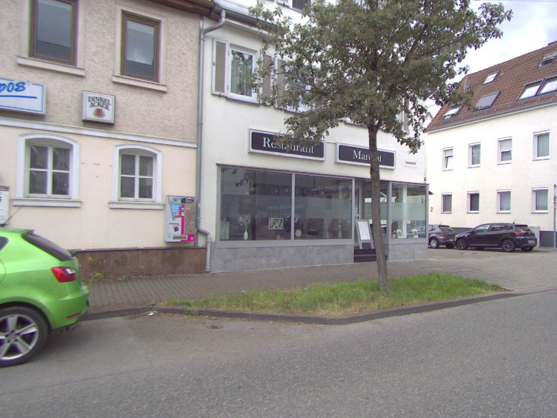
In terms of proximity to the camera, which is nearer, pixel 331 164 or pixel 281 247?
pixel 281 247

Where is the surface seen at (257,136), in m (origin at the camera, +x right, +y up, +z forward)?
(-0.54, 1.86, 9.73)

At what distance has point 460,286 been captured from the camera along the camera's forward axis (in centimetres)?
728

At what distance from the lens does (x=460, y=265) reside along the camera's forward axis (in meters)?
10.9

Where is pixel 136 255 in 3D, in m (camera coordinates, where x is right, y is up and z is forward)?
(-3.18, -1.00, 8.19)

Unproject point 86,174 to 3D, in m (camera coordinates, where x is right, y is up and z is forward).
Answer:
(-4.07, 0.70, 7.83)

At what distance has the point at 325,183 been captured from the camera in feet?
54.4

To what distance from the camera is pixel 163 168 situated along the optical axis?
8604mm

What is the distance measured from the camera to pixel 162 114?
8636 mm

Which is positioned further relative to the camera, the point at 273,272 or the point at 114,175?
the point at 273,272

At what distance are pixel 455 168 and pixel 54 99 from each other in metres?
23.4

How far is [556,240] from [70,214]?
2209 cm

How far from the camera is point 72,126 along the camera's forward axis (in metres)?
7.67

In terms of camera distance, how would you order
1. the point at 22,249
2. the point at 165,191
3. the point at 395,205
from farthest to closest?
1. the point at 395,205
2. the point at 165,191
3. the point at 22,249

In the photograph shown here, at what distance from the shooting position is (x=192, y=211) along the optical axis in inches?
340

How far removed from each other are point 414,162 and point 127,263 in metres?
9.83

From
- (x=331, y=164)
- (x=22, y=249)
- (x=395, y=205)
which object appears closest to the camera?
(x=22, y=249)

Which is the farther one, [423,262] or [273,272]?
[423,262]

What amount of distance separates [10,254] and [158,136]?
4.99 metres

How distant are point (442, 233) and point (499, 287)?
14.0 meters

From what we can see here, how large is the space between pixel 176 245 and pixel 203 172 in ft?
6.04

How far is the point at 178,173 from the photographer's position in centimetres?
876

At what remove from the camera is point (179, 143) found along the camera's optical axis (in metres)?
8.77
